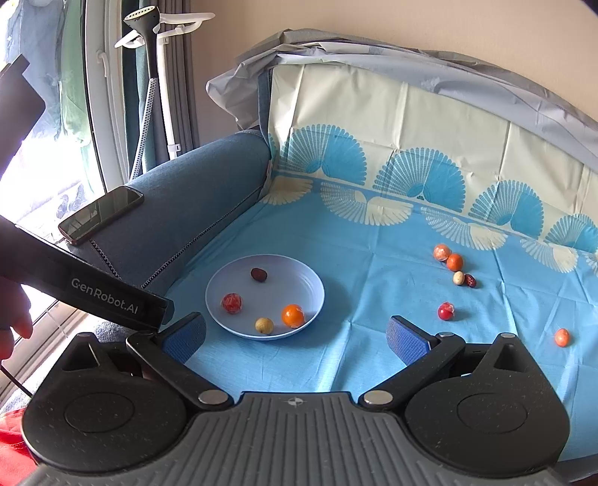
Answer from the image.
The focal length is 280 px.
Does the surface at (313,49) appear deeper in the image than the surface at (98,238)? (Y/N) Y
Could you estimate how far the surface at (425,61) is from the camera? 593 mm
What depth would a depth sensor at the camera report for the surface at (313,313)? 433 mm
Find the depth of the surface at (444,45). 614 mm
